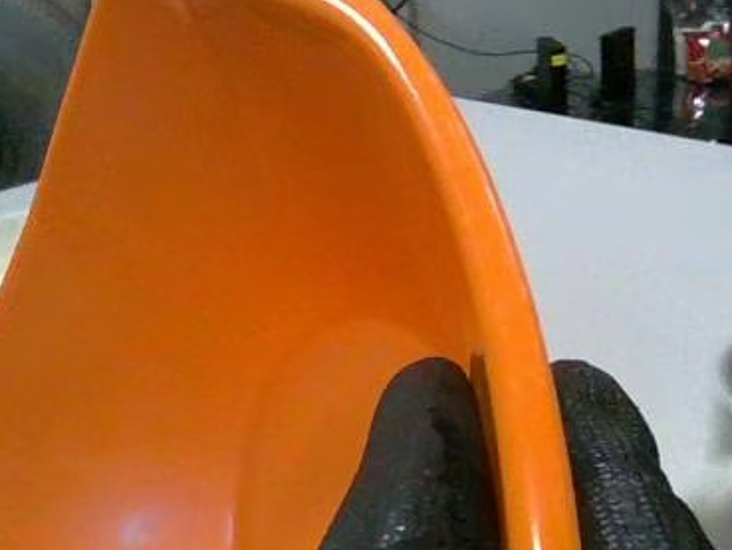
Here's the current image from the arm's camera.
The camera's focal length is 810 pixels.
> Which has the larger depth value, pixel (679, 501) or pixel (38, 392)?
pixel (38, 392)
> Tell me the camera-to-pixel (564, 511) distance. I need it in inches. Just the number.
2.3
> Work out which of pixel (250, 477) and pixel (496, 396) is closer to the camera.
pixel (496, 396)
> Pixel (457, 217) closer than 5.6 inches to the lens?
yes
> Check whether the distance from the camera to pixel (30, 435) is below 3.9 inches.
no
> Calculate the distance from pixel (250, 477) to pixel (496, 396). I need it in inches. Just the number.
5.0
